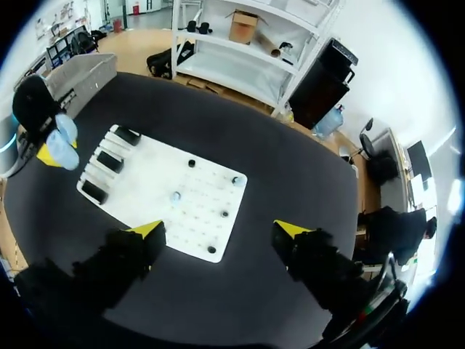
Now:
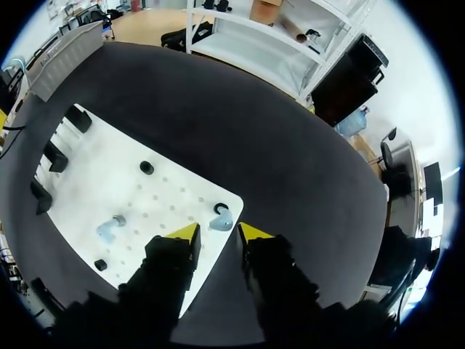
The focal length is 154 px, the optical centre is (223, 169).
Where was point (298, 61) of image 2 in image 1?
[274, 72]
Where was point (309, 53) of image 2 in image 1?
[284, 65]
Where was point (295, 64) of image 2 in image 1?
[272, 75]
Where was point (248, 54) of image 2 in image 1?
[229, 71]
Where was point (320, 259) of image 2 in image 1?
[303, 213]
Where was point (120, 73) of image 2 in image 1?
[148, 102]
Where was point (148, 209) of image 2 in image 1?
[195, 187]
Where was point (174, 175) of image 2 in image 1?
[207, 167]
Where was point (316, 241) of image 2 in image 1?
[296, 200]
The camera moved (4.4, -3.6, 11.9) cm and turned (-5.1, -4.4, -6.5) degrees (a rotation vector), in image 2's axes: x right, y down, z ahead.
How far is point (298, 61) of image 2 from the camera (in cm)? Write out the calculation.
Same point in image 1: (274, 72)
Lens distortion: too large to triangulate
Depth by eye: about 115.5 cm
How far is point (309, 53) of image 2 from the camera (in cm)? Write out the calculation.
Same point in image 1: (284, 65)
Lens distortion: too large to triangulate
Depth by eye: about 69.2 cm
